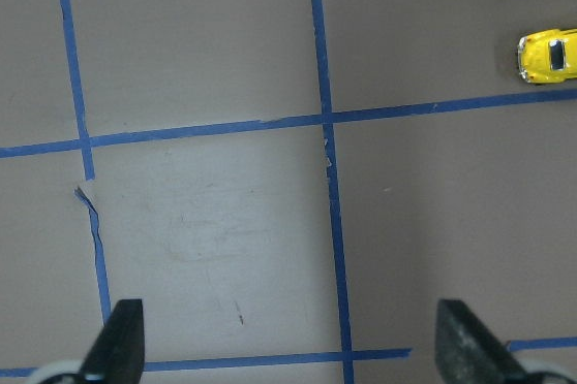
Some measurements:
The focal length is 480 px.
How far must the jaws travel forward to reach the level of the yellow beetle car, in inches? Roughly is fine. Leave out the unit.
11
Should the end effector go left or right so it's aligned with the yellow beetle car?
right
